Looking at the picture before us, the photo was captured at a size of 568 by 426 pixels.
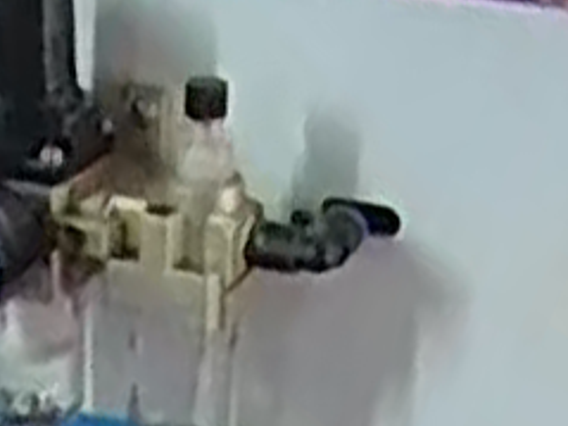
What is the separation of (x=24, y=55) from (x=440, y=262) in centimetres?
13.8

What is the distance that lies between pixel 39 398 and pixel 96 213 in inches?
3.24

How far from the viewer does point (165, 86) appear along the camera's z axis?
0.52 metres

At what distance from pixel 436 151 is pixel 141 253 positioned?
92 millimetres

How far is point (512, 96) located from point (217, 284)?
10.2 cm

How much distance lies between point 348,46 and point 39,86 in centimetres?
9.1

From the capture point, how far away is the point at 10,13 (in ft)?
1.61

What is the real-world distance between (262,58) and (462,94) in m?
0.06

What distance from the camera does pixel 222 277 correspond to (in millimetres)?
489

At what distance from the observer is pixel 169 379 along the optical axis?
54.0cm

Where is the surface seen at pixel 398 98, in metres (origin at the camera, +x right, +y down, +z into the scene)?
(0.034, -0.034, 0.500)

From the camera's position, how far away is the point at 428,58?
49.2cm

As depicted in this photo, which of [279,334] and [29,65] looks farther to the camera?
[279,334]

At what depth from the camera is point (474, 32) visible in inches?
19.08

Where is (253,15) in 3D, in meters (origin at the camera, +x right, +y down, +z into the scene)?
(-0.009, -0.059, 0.506)

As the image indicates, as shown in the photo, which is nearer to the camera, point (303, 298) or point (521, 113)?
point (521, 113)

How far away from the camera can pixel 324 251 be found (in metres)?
0.49

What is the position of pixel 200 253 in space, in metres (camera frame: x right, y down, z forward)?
(-0.024, 0.012, 0.489)

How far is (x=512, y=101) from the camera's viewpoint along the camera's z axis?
488 mm

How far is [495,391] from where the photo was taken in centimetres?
52.5
